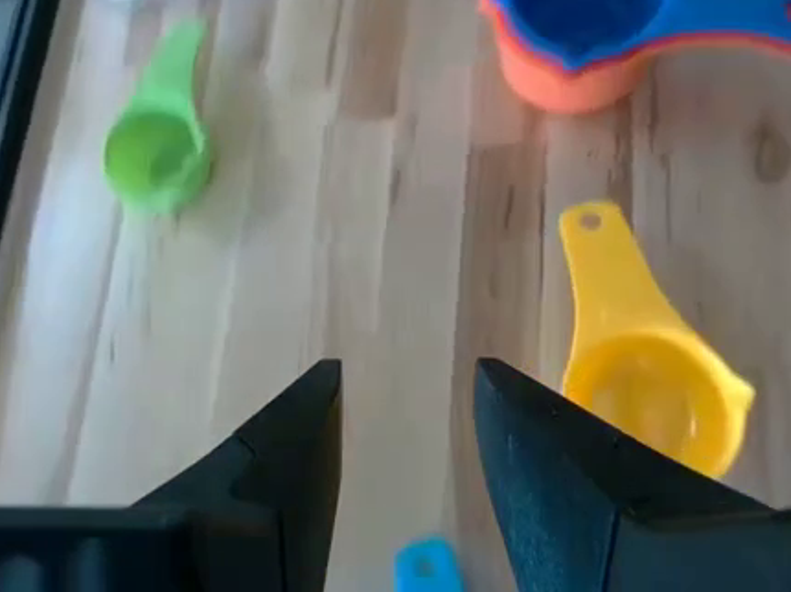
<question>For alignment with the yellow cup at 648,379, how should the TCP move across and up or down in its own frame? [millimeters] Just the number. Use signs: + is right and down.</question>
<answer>(128, 85)</answer>
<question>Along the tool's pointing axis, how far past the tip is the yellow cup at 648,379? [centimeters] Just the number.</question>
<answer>15.7</answer>
